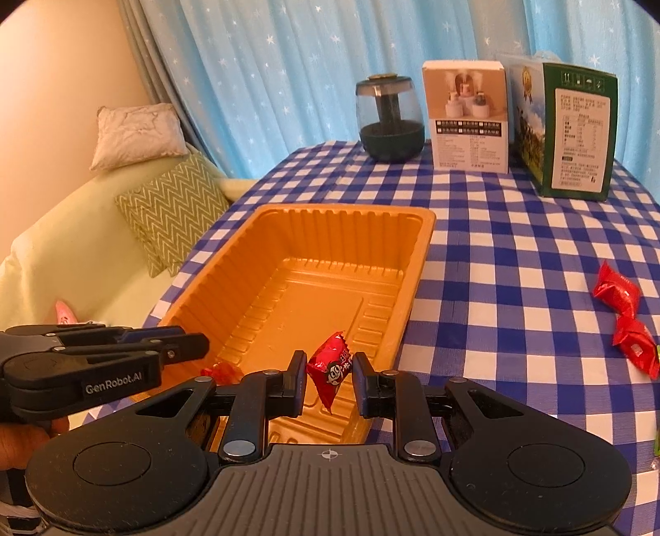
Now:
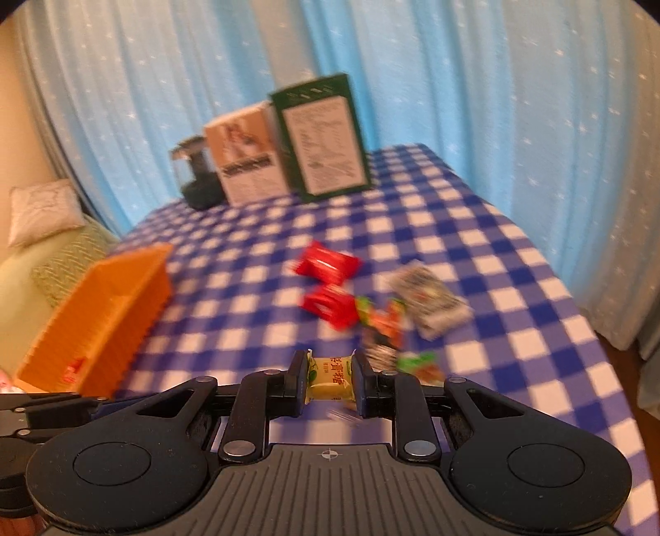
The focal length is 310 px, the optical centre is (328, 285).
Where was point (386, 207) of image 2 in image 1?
[630, 232]
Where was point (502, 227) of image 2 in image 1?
out of view
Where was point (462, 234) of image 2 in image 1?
out of view
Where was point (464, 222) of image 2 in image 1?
out of view
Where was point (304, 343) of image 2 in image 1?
[620, 385]
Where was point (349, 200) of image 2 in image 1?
[588, 208]
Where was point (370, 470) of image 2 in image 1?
on the gripper
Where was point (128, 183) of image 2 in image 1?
[249, 115]
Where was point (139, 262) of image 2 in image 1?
[361, 221]
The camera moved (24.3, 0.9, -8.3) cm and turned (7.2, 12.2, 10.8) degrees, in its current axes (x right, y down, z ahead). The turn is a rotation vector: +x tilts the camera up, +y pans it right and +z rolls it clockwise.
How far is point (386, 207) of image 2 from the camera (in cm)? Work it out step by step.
Same point in image 1: (630, 232)
Lens distortion: too large to triangulate
Estimated depth: about 43.7 cm
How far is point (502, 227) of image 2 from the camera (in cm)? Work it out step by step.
Same point in image 1: out of view, so can't triangulate
Estimated depth: about 34.0 cm
